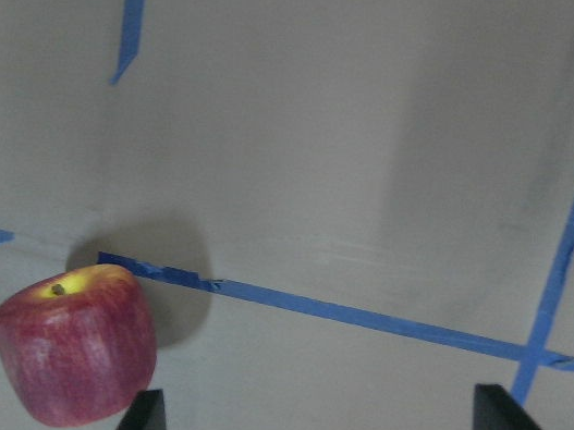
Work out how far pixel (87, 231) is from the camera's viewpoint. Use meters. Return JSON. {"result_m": 0.284}
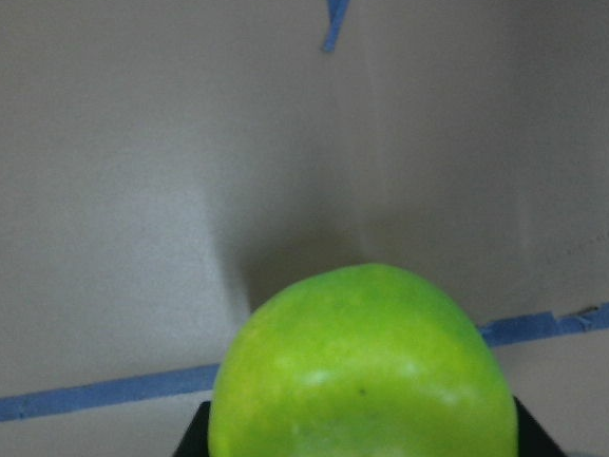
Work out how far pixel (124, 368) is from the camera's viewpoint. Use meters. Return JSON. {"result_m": 0.174}
